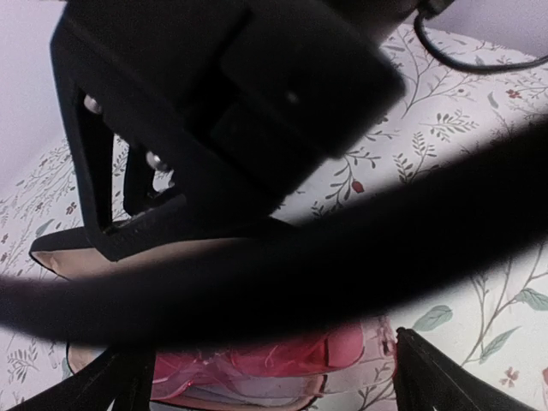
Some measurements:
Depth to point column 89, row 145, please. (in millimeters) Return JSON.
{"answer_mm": 68}
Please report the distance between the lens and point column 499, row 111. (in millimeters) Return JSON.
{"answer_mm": 203}
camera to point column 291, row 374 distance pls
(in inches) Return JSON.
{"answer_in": 4.5}
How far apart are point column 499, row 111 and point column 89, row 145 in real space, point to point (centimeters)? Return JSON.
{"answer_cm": 29.9}
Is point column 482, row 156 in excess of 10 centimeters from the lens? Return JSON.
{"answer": true}
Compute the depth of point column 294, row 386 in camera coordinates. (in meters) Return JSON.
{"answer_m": 0.113}
